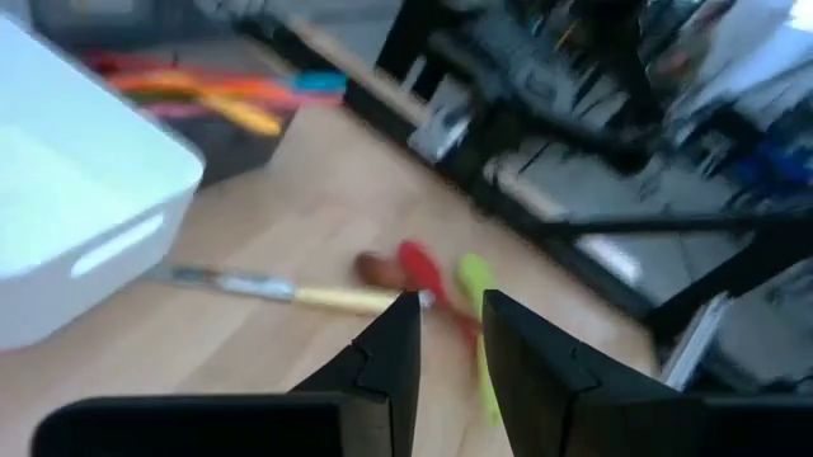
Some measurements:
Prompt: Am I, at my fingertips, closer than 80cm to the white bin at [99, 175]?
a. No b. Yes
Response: b.

